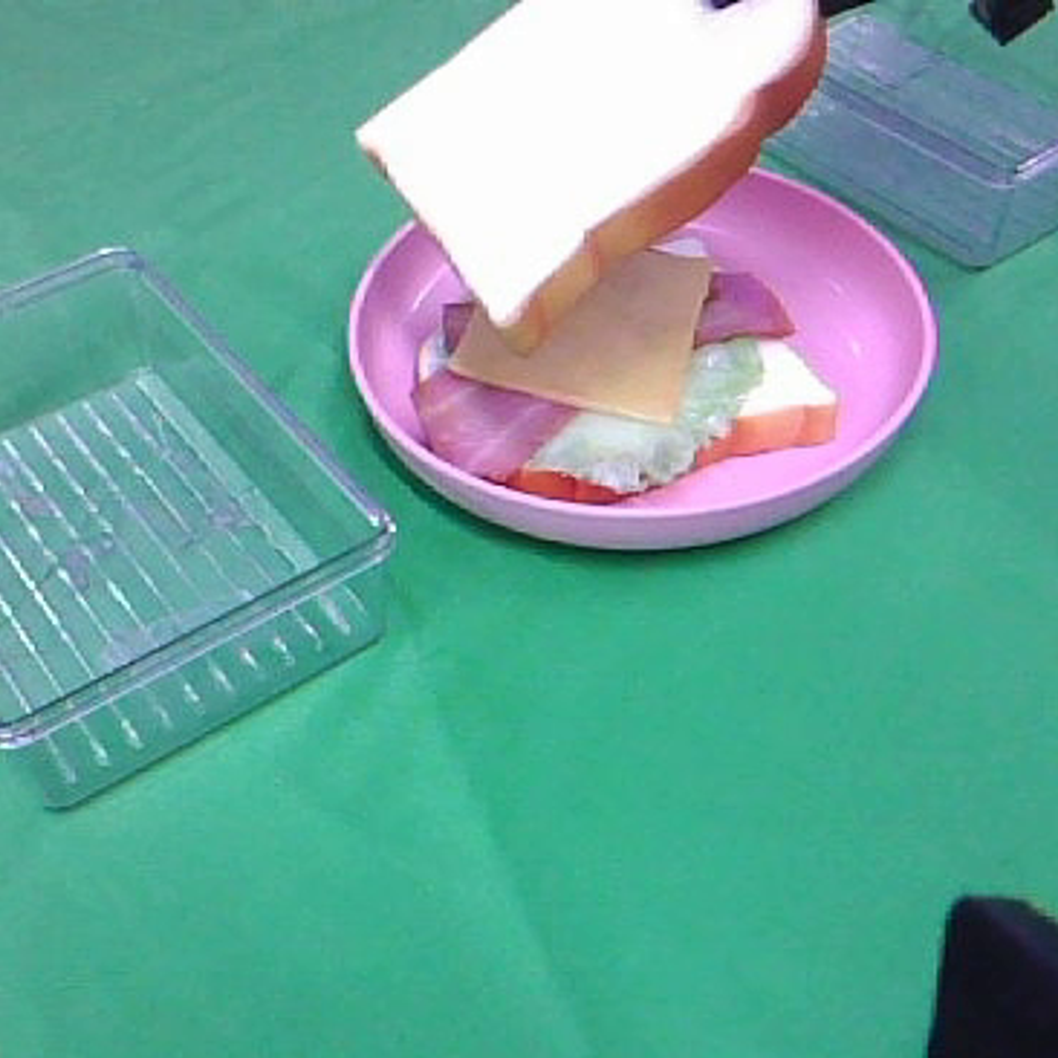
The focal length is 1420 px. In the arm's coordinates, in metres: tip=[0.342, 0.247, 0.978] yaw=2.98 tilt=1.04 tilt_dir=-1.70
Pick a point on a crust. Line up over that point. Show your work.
Crust: pixel (674, 200)
Spot straight below the gripper: below the picture
Error right in the picture ≈ 0.058 m
Error up in the picture ≈ 0.296 m
Picture right, in the arm's axes = (cos(yaw), sin(yaw)) = (cos(2.98), sin(2.98)) = (-0.987, 0.161)
Picture up, in the arm's axes = (-sin(yaw), cos(yaw)) = (-0.161, -0.987)
Move = error right * picture right + error up * picture up = 0.058 * (-0.987, 0.161) + 0.296 * (-0.161, -0.987) = (-0.105, -0.283) m
Goal = tip + move = (0.342, 0.247) + (-0.105, -0.283) = (0.237, -0.036) m
Distance to move = sqrt((-0.105)^2 + (-0.283)^2) = 0.302 m
Lined up to begin with (within 0.02 m)? 0.302 >= 0.02, so no
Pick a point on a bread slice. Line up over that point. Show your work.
Bread slice: pixel (591, 122)
Spot straight below the gripper: below the picture
Error right in the picture ≈ 0.035 m
Error up in the picture ≈ 0.313 m
Picture right, in the arm's axes = (cos(yaw), sin(yaw)) = (cos(2.98), sin(2.98)) = (-0.987, 0.161)
Picture up, in the arm's axes = (-sin(yaw), cos(yaw)) = (-0.161, -0.987)
Move = error right * picture right + error up * picture up = 0.035 * (-0.987, 0.161) + 0.313 * (-0.161, -0.987) = (-0.085, -0.303) m
Goal = tip + move = (0.342, 0.247) + (-0.085, -0.303) = (0.257, -0.056) m
Distance to move = sqrt((-0.085)^2 + (-0.303)^2) = 0.315 m
Lined up to begin with (within 0.02 m)? 0.315 >= 0.02, so no
